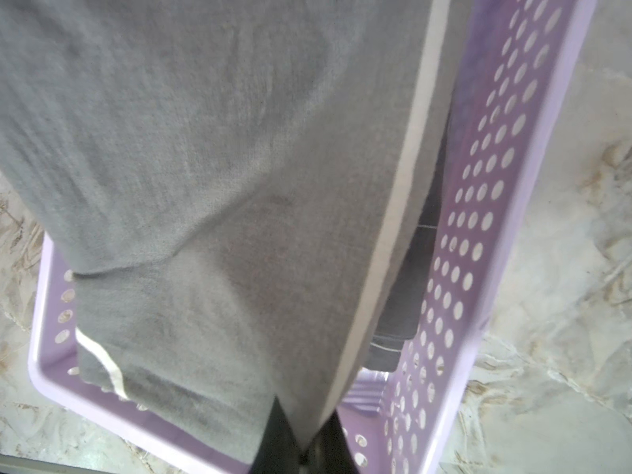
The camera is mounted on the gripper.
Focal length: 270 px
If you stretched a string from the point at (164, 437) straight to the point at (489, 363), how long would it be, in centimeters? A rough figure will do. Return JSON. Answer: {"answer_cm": 23}
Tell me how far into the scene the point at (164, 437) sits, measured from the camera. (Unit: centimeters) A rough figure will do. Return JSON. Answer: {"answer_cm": 16}
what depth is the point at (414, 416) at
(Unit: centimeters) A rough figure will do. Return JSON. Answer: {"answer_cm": 16}
